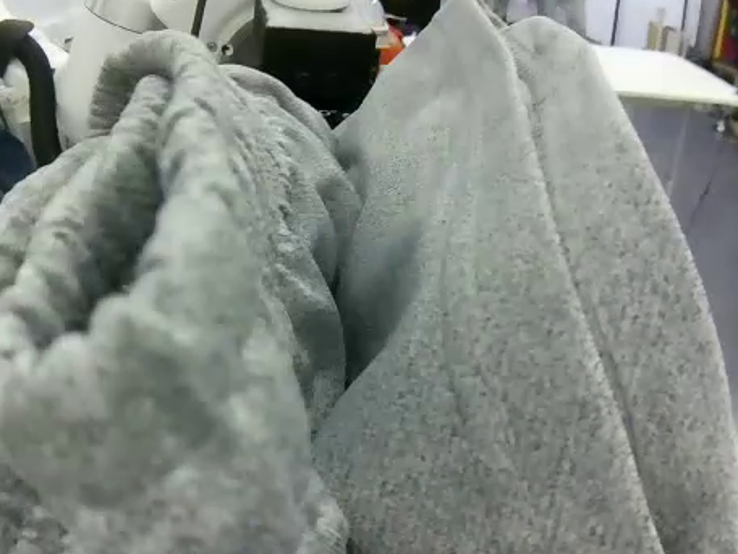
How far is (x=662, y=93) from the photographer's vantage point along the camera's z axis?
1.634 meters

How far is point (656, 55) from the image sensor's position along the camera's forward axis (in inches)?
79.99

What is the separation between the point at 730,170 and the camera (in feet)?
10.478

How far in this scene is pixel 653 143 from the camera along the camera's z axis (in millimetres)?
3440

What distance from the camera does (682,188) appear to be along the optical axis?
9.757ft

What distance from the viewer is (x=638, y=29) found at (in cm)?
482.8
